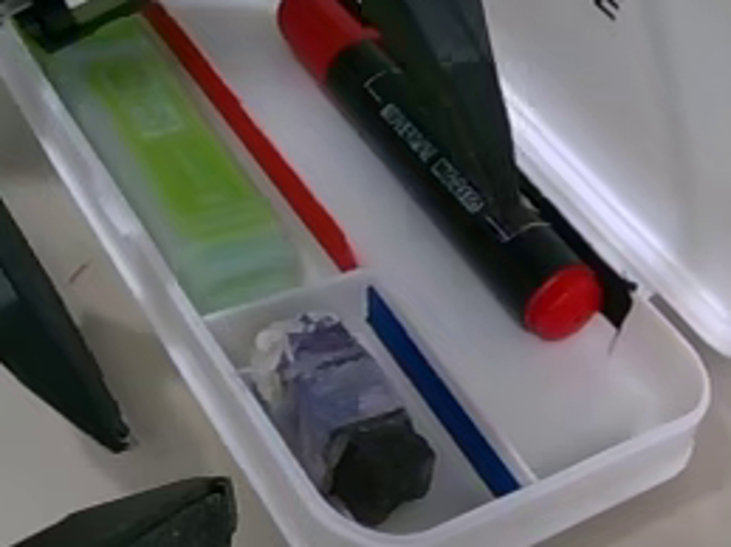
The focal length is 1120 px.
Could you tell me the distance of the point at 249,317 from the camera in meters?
0.224

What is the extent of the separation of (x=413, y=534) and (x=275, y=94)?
0.139m

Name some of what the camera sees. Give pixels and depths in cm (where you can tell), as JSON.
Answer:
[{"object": "red marker", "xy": [430, 156]}, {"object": "open pencil case", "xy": [611, 455], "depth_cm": 19.7}, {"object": "lime-green marker", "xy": [190, 139], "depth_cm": 25.9}]

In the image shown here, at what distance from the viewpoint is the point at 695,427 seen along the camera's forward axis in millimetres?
207

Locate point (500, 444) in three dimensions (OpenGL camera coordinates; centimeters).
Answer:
(2.6, -3.2, -20.8)

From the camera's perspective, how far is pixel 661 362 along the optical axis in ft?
0.738

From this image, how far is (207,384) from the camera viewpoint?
212 mm

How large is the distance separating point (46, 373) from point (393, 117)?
112 mm

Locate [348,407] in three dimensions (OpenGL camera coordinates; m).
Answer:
(-0.003, -0.024, -0.195)

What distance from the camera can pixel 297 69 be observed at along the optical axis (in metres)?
0.306

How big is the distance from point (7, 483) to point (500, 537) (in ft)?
0.299

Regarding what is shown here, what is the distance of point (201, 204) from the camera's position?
0.803 ft

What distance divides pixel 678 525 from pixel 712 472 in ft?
0.056

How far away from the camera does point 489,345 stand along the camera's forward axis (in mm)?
239

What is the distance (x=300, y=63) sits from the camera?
0.304 metres
